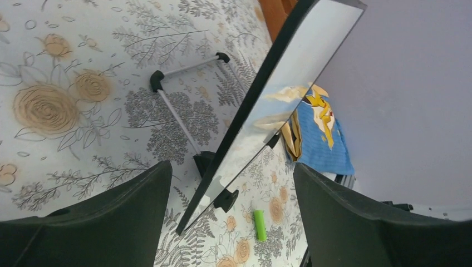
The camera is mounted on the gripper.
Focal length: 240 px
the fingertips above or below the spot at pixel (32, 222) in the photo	above
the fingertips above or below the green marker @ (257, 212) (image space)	above
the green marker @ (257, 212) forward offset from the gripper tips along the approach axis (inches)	2
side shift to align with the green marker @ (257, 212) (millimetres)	right 31
